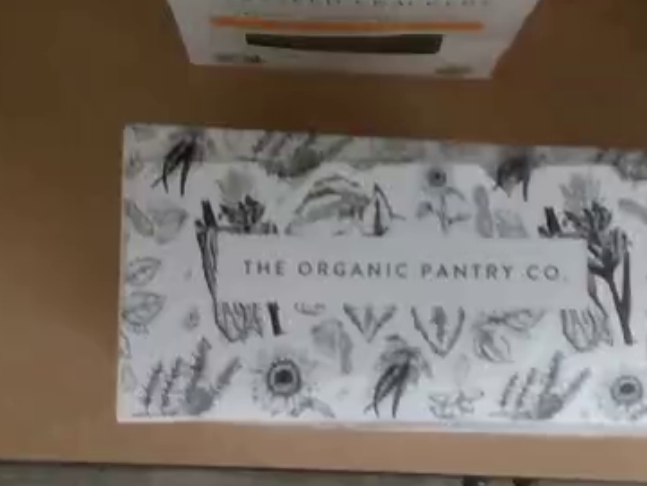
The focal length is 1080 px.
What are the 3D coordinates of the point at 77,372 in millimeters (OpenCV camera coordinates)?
(-92, 49, 406)

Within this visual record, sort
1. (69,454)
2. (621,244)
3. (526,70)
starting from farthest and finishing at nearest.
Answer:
(526,70) → (69,454) → (621,244)

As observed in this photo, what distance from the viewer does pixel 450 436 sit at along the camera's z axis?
1.344ft

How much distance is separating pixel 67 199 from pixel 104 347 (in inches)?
2.31

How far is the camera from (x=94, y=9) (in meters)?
0.426

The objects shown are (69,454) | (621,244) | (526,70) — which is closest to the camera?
(621,244)

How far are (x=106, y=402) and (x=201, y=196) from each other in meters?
0.197

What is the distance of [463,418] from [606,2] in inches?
10.31

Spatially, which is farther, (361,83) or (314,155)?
(361,83)

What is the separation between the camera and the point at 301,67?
419 mm

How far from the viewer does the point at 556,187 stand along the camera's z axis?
0.747 feet

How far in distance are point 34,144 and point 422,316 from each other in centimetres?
23.8

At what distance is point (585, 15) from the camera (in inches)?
17.24

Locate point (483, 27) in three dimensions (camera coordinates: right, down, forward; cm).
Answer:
(5.4, -7.3, 36.9)

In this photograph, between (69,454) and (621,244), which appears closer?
(621,244)

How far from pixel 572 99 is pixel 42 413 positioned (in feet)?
0.781

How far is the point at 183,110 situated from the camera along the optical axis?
1.383 ft

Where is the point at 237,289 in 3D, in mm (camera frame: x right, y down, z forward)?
(-18, 10, 228)

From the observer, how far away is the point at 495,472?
411mm

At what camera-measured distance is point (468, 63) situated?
1.347 ft

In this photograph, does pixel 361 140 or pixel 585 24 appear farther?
pixel 585 24

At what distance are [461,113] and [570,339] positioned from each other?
21.3 centimetres

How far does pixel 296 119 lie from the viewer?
16.76 inches
